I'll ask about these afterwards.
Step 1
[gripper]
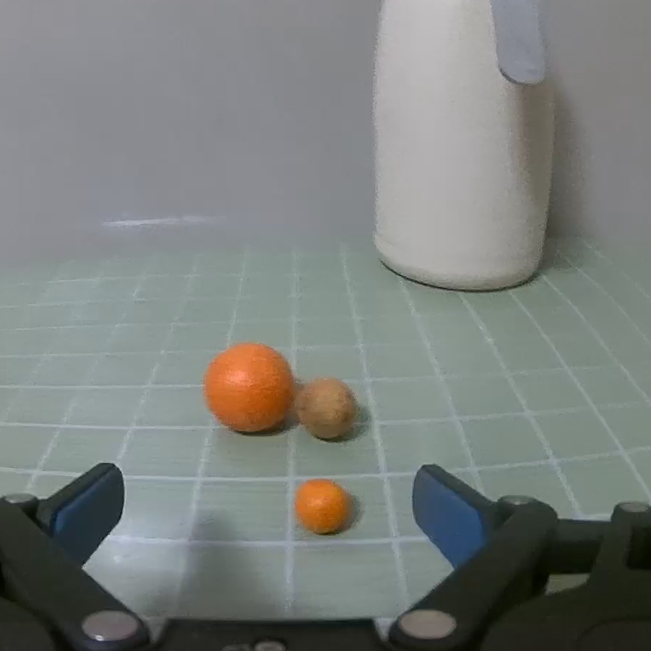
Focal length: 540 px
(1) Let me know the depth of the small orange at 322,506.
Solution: Around 0.181m.
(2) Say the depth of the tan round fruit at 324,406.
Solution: Around 0.221m.
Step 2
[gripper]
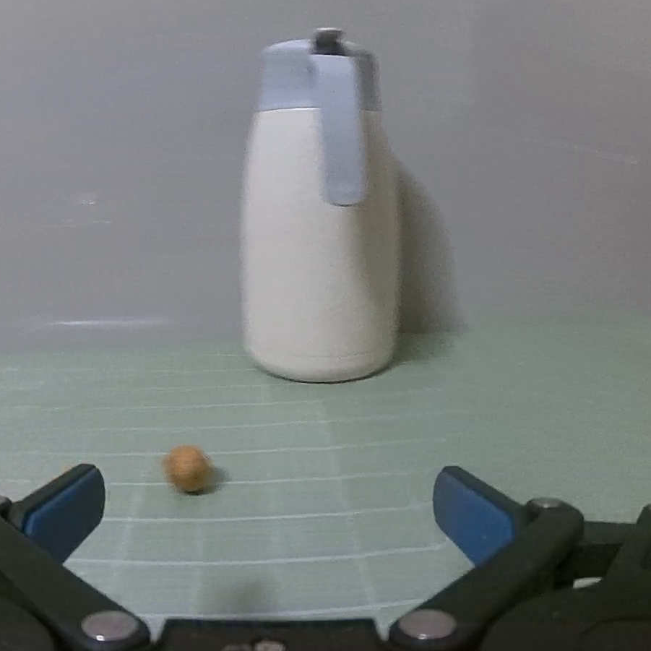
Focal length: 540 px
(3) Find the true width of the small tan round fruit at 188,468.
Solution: Around 0.026m.
